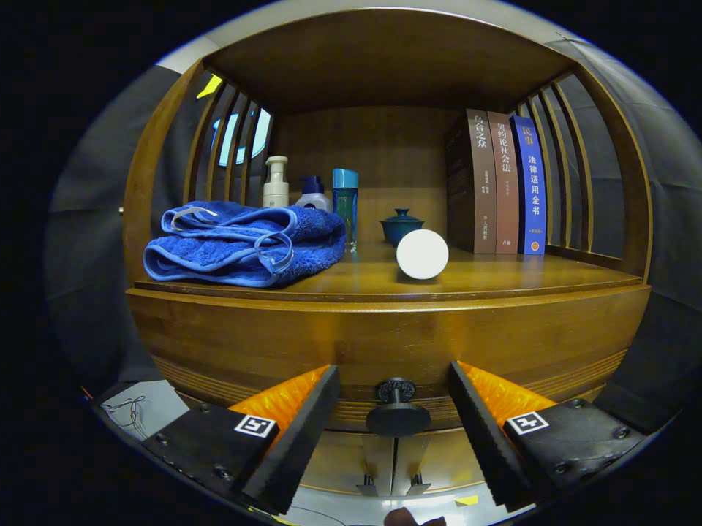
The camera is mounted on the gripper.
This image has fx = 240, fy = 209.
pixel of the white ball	[422, 253]
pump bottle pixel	[276, 183]
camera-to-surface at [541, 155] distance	0.257 m
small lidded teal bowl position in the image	[401, 225]
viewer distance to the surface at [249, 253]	0.164 m
